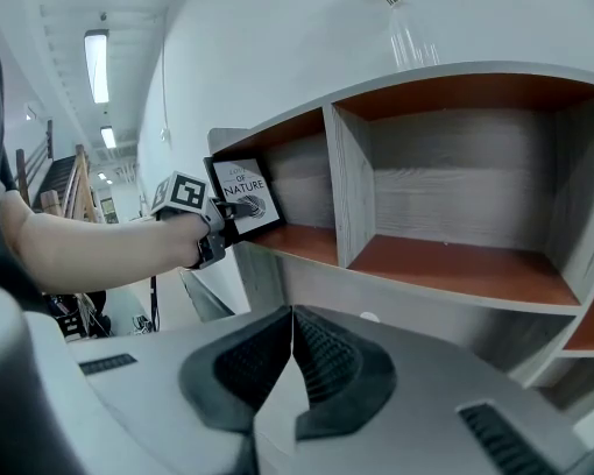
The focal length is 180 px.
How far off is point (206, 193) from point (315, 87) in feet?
0.971

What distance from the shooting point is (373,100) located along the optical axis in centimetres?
15.7

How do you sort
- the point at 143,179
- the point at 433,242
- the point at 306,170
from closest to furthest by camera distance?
the point at 433,242, the point at 306,170, the point at 143,179

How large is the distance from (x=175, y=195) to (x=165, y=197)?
15 mm

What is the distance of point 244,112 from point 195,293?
1.695 m

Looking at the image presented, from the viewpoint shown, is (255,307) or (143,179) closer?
(255,307)

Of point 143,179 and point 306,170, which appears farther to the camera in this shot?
point 143,179

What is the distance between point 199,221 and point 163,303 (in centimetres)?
98.3

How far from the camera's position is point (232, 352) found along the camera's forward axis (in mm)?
68

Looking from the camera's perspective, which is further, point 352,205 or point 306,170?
point 306,170

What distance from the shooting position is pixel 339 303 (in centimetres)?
45.4

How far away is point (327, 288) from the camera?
0.463 m

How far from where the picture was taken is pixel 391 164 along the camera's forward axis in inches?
10.01

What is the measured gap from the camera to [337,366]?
75 millimetres

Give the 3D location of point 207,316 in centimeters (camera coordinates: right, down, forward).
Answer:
(-71.5, 65.5, 130.1)

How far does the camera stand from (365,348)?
68 mm

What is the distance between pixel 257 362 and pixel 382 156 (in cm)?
31.2

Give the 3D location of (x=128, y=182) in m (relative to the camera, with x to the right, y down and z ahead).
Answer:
(-4.658, -1.397, 3.543)

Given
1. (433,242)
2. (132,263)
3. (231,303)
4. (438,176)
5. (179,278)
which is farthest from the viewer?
(231,303)

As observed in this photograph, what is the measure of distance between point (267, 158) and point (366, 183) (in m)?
0.281

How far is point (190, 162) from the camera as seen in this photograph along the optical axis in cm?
80.9

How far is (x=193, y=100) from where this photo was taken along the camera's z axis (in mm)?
592

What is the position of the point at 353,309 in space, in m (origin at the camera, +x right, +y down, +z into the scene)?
(0.143, 0.184, 0.430)
